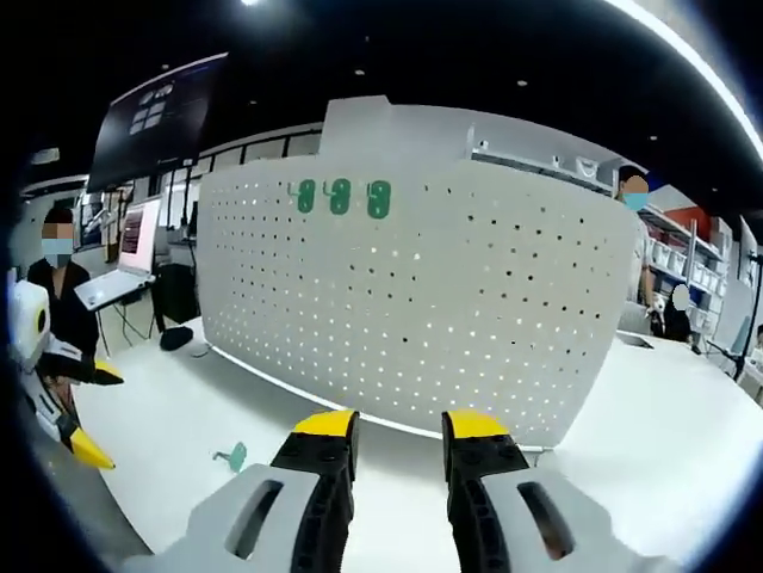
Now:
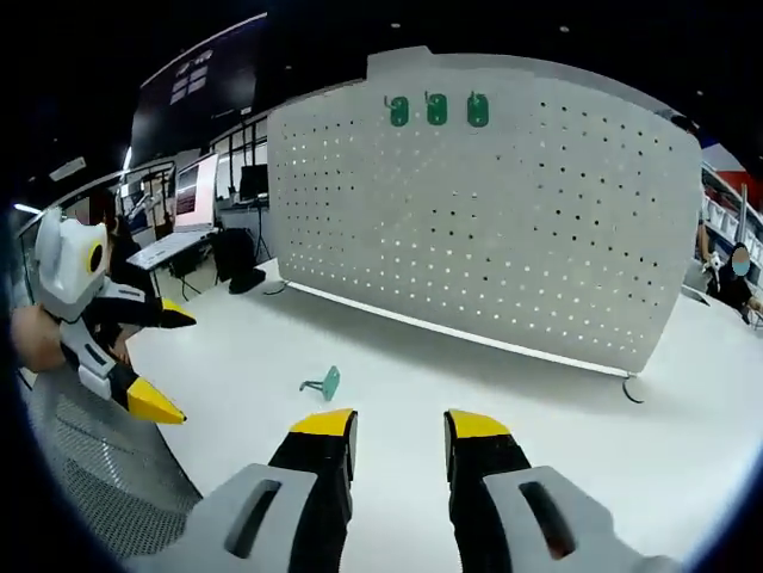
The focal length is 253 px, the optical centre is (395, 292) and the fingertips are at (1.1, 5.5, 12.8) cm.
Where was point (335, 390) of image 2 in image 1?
[241, 464]
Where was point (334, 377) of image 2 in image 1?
[240, 452]
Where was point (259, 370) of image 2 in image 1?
[179, 436]
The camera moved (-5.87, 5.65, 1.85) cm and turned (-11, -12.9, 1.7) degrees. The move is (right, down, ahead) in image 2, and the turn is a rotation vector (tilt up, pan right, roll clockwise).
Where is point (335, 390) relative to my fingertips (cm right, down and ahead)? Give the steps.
Match in image 1: (241, 464)
Lens distortion: too large to triangulate
Estimated depth ≈ 27.2 cm
Right of the camera ≈ -7.0 cm
Down from the camera ≈ 11.3 cm
Offset = (right, down, depth) - fingertips = (-7.0, 11.3, 27.2) - (1.1, 5.5, 12.8) = (-8.1, 5.8, 14.4) cm
Between the fingers? no
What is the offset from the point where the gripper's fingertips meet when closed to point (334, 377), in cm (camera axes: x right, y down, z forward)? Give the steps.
Match in image 1: (240, 452)
Lens distortion: too large to triangulate
Estimated depth ≈ 27.3 cm
Right of the camera ≈ -7.1 cm
Down from the camera ≈ 9.7 cm
Offset = (right, down, depth) - fingertips = (-7.1, 9.7, 27.3) - (1.1, 5.5, 12.8) = (-8.2, 4.2, 14.5) cm
Between the fingers? no
